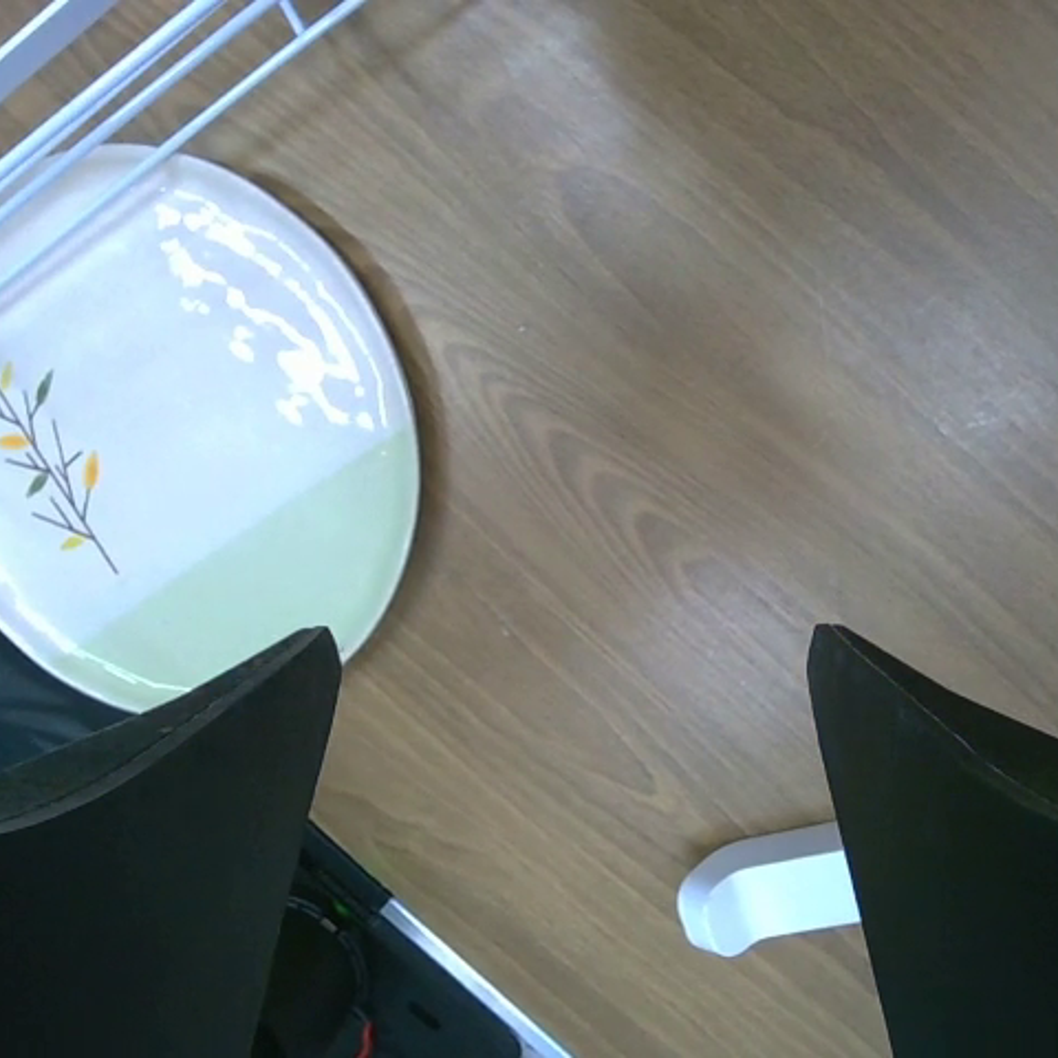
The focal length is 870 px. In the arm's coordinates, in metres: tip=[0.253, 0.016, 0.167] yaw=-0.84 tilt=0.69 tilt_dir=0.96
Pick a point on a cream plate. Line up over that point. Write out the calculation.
Cream plate: at (164, 446)
Spot straight below the gripper: (665, 500)
Error right in the image ≈ -0.187 m
Error up in the image ≈ 0.017 m
Image right, in the arm's axes = (cos(yaw), sin(yaw)) = (cos(-0.84), sin(-0.84)) = (0.667, -0.745)
Image up, in the arm's axes = (-sin(yaw), cos(yaw)) = (0.745, 0.667)
Move = error right * image right + error up * image up = -0.187 * (0.667, -0.745) + 0.017 * (0.745, 0.667) = (-0.112, 0.151) m
Goal = tip + move = (0.253, 0.016) + (-0.112, 0.151) = (0.141, 0.167) m
Length of the move = sqrt((-0.112)^2 + 0.151^2) = 0.188 m
Lined up before moving (within 0.02 m)? 0.188 >= 0.02, so no
